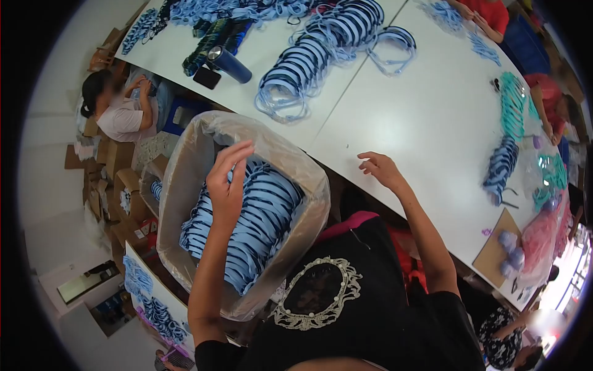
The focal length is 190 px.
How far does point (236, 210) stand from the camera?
12.31 inches

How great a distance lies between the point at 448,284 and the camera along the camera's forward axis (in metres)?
0.262

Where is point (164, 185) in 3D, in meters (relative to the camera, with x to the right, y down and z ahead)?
(-0.433, -0.007, 0.456)

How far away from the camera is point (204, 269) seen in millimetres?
311

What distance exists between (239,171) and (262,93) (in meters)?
0.469

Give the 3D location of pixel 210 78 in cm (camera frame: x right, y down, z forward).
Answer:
(-43.3, -48.2, 66.3)

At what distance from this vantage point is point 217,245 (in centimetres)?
31.6

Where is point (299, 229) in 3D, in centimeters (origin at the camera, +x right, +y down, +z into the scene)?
(-2.1, 9.1, 41.0)

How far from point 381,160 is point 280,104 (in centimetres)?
40.9

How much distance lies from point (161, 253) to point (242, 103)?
662 mm

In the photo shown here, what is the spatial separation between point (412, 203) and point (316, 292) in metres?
0.296

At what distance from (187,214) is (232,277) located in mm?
287

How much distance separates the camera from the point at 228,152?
0.956 feet

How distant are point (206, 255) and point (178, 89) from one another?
4.910 feet

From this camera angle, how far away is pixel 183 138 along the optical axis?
415 mm

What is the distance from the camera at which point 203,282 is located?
0.304 metres

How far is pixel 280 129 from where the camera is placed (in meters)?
0.658

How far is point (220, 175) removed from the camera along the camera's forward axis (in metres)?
0.283

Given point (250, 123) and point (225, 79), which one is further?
point (225, 79)
